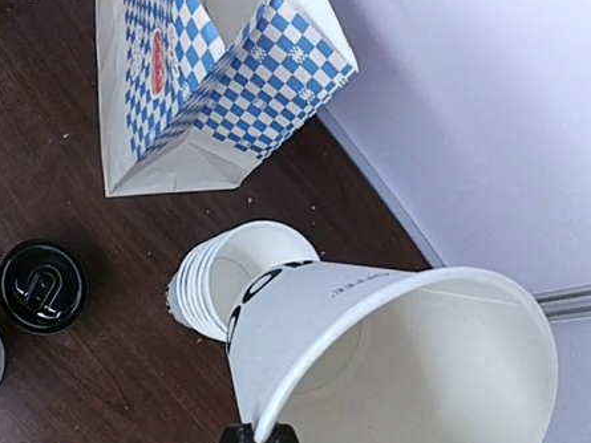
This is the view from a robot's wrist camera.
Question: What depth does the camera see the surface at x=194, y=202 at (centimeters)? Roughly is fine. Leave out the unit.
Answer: 50

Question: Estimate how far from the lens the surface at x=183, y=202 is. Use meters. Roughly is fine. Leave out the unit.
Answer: 0.49

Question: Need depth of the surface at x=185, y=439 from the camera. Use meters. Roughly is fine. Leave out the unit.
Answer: 0.43

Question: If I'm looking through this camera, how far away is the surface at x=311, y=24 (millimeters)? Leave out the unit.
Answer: 273

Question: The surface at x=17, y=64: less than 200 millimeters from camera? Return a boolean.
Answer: false

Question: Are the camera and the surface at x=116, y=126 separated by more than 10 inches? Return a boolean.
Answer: true

